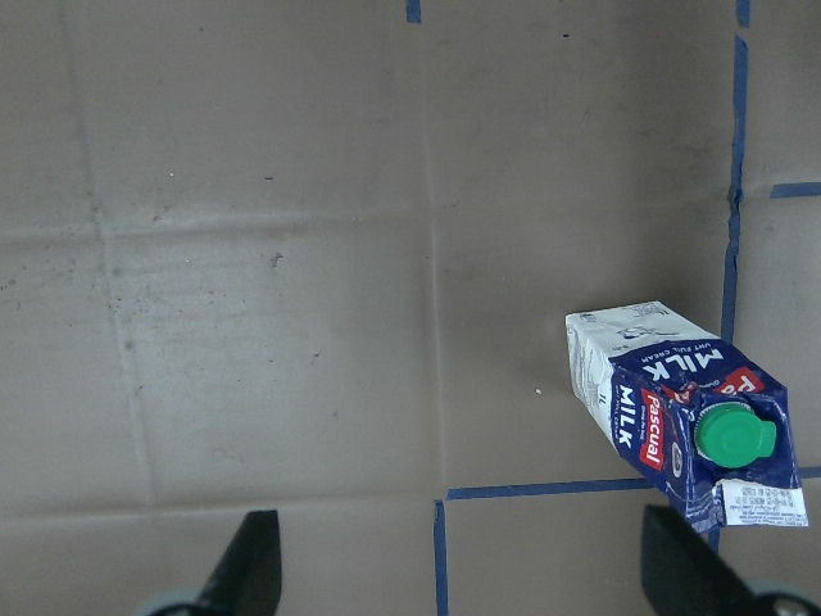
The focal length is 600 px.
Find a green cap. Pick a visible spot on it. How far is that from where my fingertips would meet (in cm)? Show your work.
Where the fingertips would meet: at (457, 524), depth ≈ 16.0 cm
Green cap: at (731, 436), depth ≈ 29.0 cm
Forward = object depth − fingertip depth = 29.0 − 16.0 = 13.0 cm
Right of the fingertips ≈ 14.4 cm
Down from the fingertips ≈ 0.4 cm
Distance = √(forward² + right² + down²) = √(13.0² + 14.4² + 0.4²) = 19.4 cm
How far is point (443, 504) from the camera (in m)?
0.504
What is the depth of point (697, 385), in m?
0.317
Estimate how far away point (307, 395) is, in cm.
48.1
